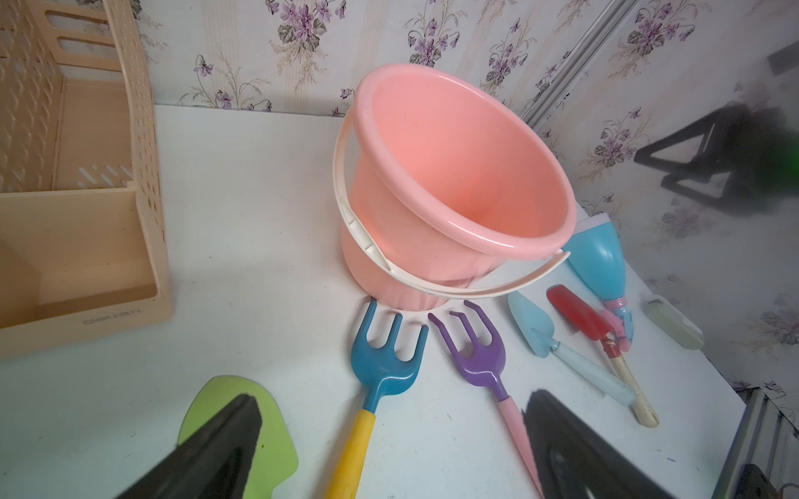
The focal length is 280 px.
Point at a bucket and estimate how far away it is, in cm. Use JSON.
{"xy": [492, 188], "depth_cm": 33.9}
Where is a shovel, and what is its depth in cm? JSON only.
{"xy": [537, 326], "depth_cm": 40.0}
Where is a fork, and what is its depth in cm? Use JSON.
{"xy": [481, 368], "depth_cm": 32.0}
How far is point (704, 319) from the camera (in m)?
0.610
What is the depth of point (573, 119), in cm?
75.0
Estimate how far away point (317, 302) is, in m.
0.307
